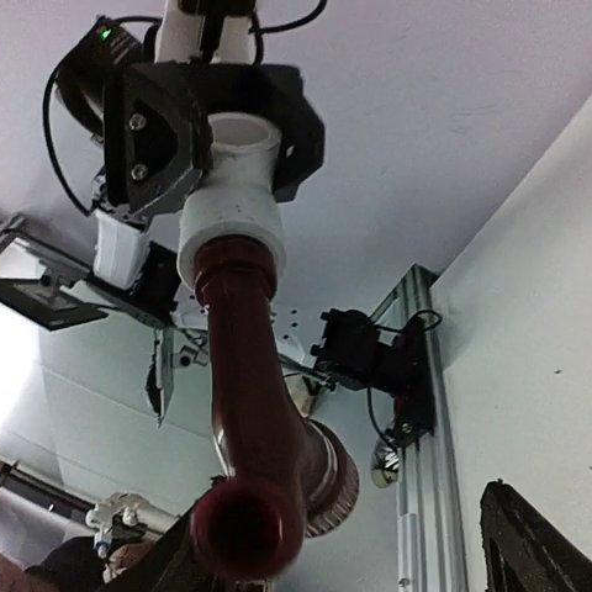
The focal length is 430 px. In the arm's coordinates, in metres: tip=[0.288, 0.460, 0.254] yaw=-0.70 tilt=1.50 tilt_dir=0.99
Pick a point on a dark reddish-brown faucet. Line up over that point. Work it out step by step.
Dark reddish-brown faucet: at (287, 490)
Where the gripper would land: (366, 509)
Offset right in the image ≈ 0.007 m, after correcting for the viewing angle (in raw pixels, the point is left of the landing spot)
Offset up in the image ≈ -0.006 m, after correcting for the viewing angle (in raw pixels, the point is above the landing spot)
Image right, in the arm's axes = (cos(yaw), sin(yaw)) = (cos(-0.70), sin(-0.70)) = (0.765, -0.644)
Image up, in the arm's axes = (-sin(yaw), cos(yaw)) = (0.644, 0.765)
Move = offset right × image right + offset up × image up = 0.007 × (0.765, -0.644) + (-0.006) × (0.644, 0.765) = (0.001, -0.009) m
New position = tip + move = (0.288, 0.460) + (0.001, -0.009) = (0.289, 0.451) m
Length of the move = √(0.001² + (-0.009)²) = 0.009 m
Lined up already (within 0.02 m)? 0.009 < 0.02, so yes
